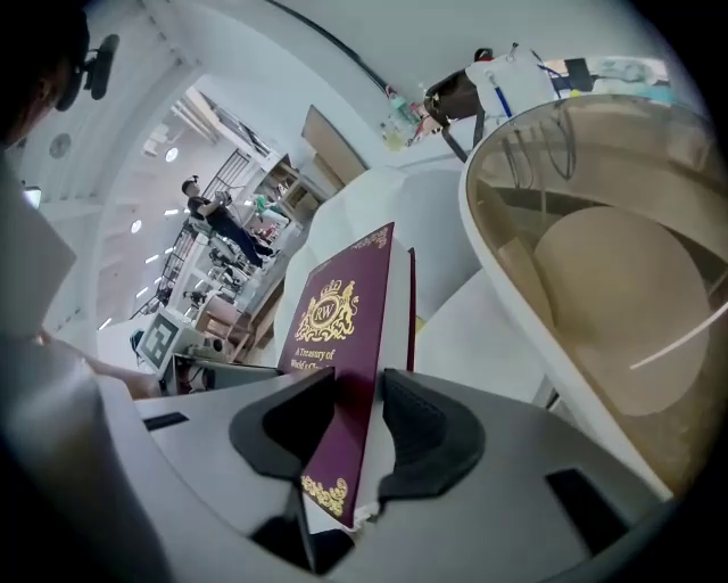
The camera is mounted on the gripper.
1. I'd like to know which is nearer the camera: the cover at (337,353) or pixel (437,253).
The cover at (337,353) is the nearer one.
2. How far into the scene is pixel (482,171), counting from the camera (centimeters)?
20.8 centimeters.
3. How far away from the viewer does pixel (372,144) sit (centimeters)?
The depth is 91.6 centimeters.
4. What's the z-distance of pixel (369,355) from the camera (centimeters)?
About 10.1 centimeters from the camera.
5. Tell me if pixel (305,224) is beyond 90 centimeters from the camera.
Yes.
